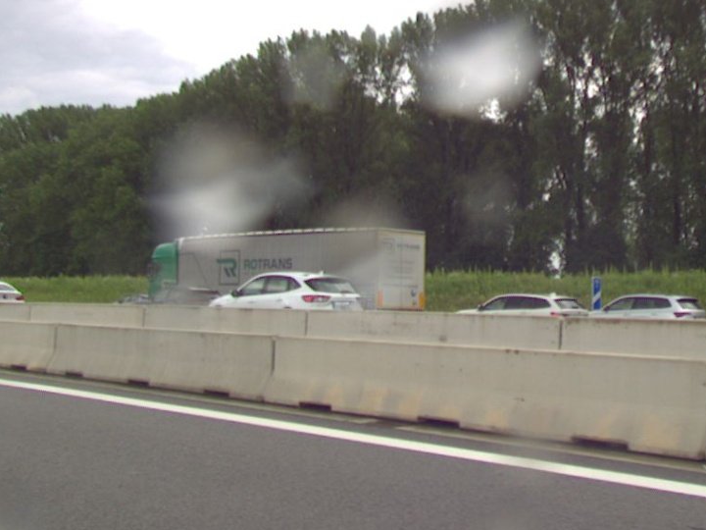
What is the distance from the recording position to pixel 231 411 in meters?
11.5

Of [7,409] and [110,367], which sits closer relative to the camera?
[7,409]

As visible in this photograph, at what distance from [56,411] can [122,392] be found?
1.92 m

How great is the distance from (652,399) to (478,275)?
5564cm

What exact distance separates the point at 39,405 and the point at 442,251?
26.1 m

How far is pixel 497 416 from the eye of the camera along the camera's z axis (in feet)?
31.1

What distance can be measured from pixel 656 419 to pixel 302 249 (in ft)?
106

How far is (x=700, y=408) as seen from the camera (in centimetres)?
795

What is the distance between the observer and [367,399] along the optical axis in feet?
35.8

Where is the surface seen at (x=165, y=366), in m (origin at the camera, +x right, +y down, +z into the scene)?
(-2.64, 1.40, 14.18)

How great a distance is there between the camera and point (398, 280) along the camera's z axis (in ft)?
117

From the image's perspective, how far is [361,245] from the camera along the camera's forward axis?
37391 millimetres

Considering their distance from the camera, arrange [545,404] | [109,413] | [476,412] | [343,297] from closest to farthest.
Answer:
1. [545,404]
2. [476,412]
3. [109,413]
4. [343,297]

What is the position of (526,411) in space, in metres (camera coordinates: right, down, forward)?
(1.66, 1.37, 9.24)

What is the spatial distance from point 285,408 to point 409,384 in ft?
6.57

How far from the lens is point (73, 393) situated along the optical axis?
13682 millimetres

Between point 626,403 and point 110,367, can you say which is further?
point 110,367

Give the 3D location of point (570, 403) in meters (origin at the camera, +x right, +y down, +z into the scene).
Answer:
(2.02, 1.25, 8.91)

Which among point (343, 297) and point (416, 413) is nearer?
point (416, 413)

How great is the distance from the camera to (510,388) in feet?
31.2

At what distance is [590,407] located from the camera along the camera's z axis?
8.76 m

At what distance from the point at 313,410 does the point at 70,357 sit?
20.4 feet

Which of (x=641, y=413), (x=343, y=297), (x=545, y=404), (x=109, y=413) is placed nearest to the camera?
(x=641, y=413)
